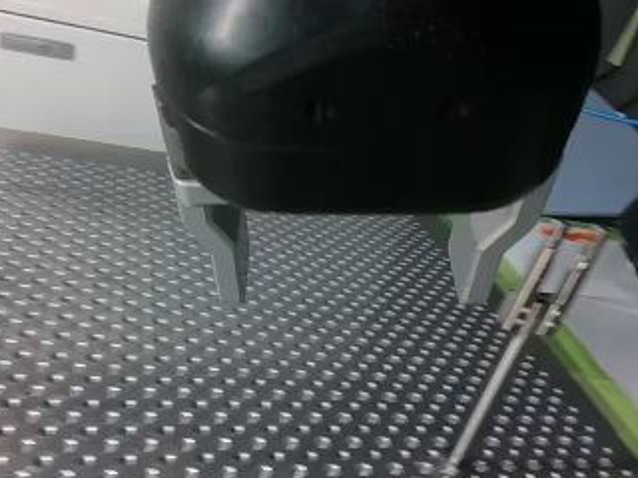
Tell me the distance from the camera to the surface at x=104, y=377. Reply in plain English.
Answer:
About 0.353 metres from the camera.
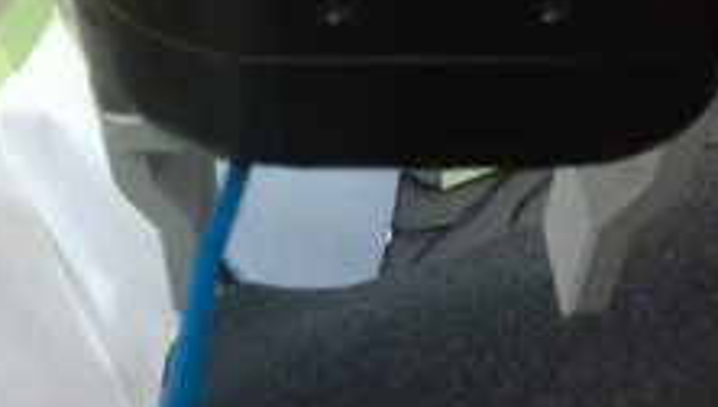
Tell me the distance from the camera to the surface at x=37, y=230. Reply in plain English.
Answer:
About 0.575 metres from the camera.
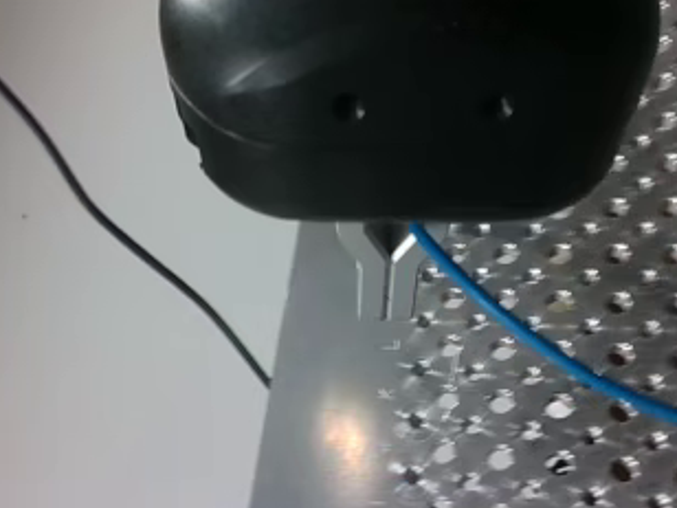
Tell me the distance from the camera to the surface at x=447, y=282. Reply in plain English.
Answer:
About 0.271 metres from the camera.
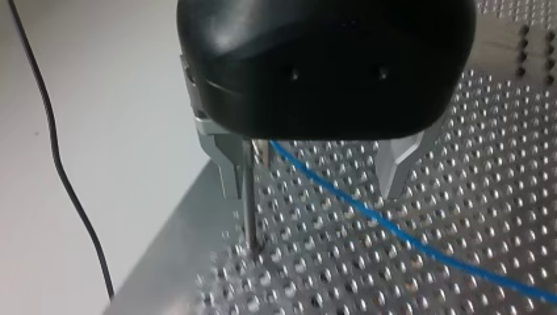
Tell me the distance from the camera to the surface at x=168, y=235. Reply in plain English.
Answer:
About 0.314 metres from the camera.
